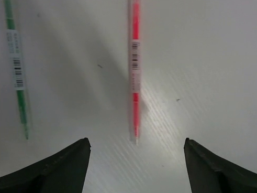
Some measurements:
- If the end effector travels 2 in straight along where it's pointed, does it stop short of the pink pen at (135,71)? Answer yes or no.
- Yes
